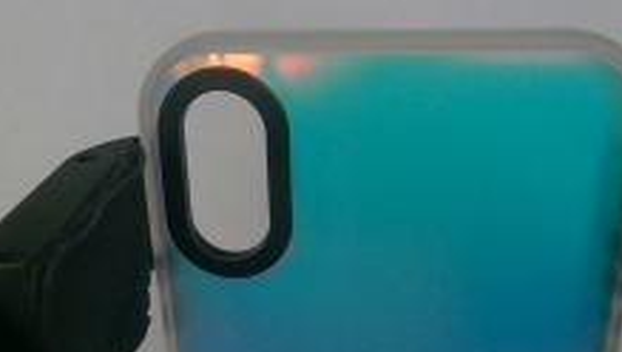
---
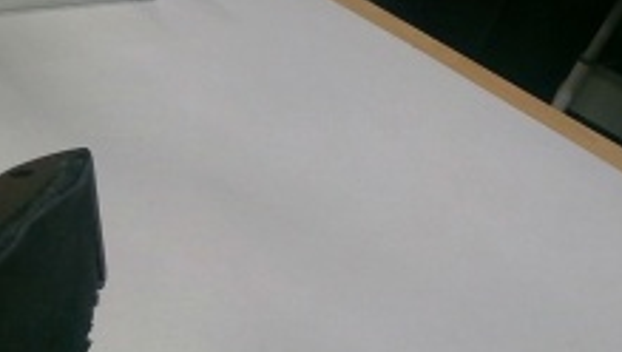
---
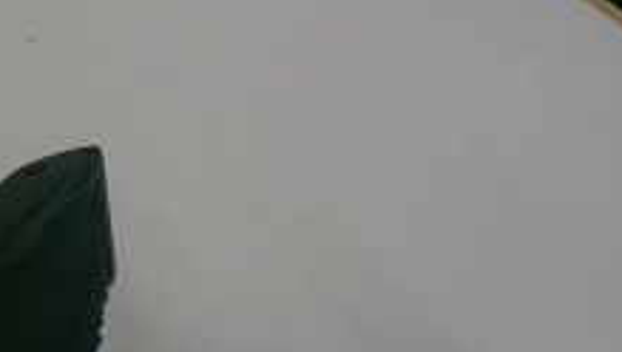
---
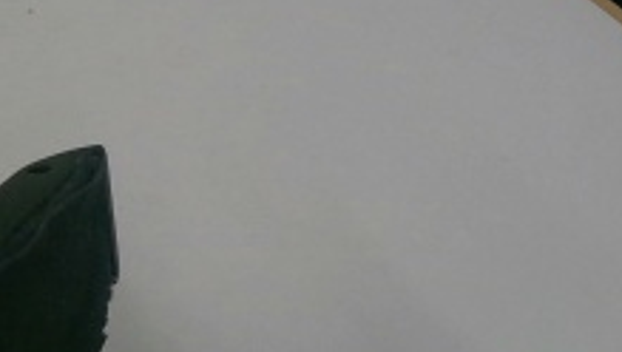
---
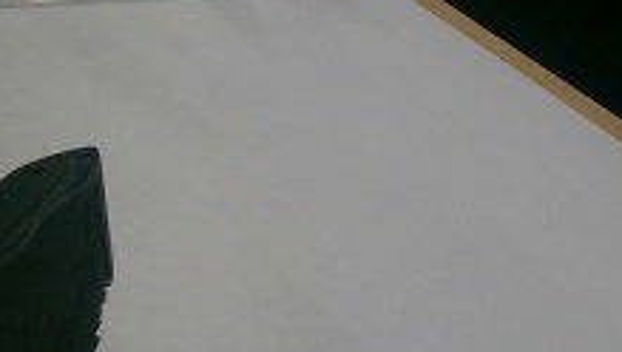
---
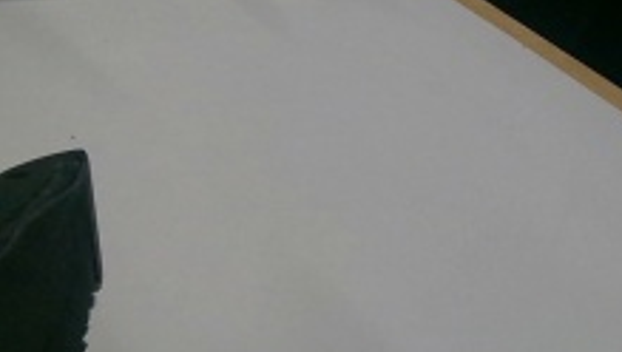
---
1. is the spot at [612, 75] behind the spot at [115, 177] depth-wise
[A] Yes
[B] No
[A] Yes
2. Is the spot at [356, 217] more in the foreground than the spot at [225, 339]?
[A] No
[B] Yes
[A] No
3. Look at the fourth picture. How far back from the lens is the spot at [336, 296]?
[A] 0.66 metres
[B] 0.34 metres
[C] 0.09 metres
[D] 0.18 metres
[D] 0.18 metres
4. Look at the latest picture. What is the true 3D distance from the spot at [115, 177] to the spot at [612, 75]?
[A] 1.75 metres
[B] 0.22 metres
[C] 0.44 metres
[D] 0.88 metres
[A] 1.75 metres
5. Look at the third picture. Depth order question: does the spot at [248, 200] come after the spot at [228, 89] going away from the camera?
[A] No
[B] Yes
[A] No
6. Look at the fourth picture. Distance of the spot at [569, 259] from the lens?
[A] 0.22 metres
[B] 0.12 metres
[A] 0.22 metres
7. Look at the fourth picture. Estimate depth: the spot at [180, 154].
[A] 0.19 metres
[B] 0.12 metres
[A] 0.19 metres
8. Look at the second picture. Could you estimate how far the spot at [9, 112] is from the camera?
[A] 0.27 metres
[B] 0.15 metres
[A] 0.27 metres
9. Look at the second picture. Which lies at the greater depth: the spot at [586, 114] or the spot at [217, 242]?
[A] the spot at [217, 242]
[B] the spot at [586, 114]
[B] the spot at [586, 114]
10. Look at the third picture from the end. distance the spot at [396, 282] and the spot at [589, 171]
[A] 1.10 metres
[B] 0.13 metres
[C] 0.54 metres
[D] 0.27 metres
[B] 0.13 metres
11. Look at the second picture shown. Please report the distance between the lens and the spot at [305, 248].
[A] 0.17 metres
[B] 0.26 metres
[B] 0.26 metres
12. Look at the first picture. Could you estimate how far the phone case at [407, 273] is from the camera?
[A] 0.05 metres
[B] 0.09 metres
[B] 0.09 metres
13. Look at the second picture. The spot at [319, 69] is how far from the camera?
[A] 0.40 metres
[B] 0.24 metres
[A] 0.40 metres
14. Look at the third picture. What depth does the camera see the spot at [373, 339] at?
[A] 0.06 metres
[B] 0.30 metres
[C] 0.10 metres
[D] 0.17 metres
[D] 0.17 metres
